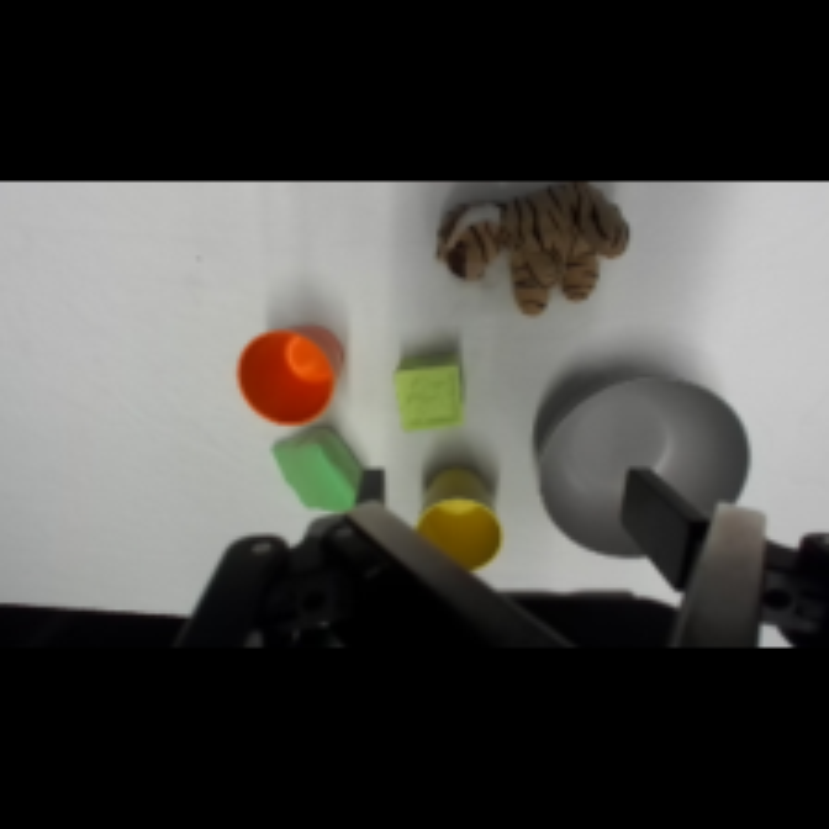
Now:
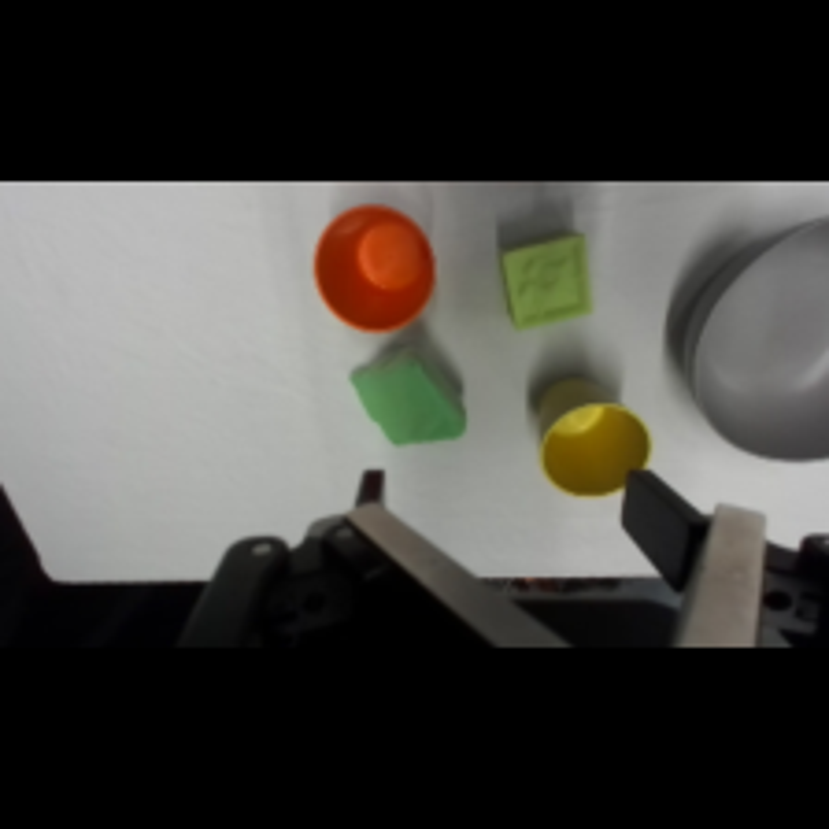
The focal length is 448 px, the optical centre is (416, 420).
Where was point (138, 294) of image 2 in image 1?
[93, 359]
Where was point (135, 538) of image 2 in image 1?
[59, 569]
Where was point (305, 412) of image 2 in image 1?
[230, 472]
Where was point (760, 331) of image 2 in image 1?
[604, 447]
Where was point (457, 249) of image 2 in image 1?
[367, 357]
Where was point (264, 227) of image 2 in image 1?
[209, 320]
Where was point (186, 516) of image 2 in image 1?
[112, 553]
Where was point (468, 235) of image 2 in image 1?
[377, 347]
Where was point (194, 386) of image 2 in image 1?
[133, 440]
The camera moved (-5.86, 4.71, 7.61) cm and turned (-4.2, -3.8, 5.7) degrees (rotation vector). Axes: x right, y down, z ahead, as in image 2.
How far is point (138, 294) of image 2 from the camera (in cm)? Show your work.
Match in image 1: (93, 359)
Lens distortion: small
Corrected for the turn = (93, 359) rotated by (4.2, 3.8, -5.7) degrees = (127, 359)
Shift in y = 359 - 294 = 65 px
Pixels from centre = 359 - 420 = -61 px
Depth = (focal length * move down - pixels from centre * move ahead) / shift = (448 * 4.71 - (-61) * 7.61) / 65 = (2110.08 - (-464.21)) / 65 = 2574.29 / 65 = 39.6 cm
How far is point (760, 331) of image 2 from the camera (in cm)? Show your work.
Match in image 1: (604, 447)
Lens distortion: small
Corrected for the turn = (604, 447) rotated by (4.2, 3.8, -5.7) degrees = (640, 394)
Shift in x = 640 - 760 = -120 px
Pixels from centre = 640 - 416 = 224 px
Depth = (focal length * move right - pixels from centre * move ahead) / shift = (448 * (-5.86) - 224 * 7.61) / (-120) = (-2625.28 - 1704.64) / (-120) = -4329.92 / (-120) = 36.1 cm
